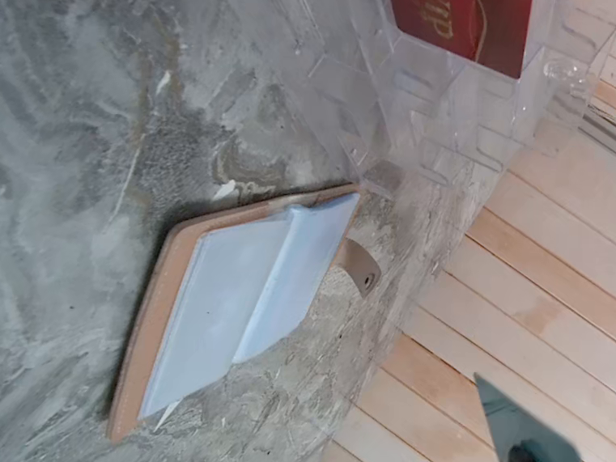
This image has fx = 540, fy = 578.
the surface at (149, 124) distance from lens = 7.5 inches
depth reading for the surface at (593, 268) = 31.2 inches
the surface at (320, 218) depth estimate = 12.1 inches
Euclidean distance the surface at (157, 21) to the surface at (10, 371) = 4.5 inches
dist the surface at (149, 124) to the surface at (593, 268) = 31.0 inches
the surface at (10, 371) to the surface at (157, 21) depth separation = 1.2 inches
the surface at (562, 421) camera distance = 30.6 inches
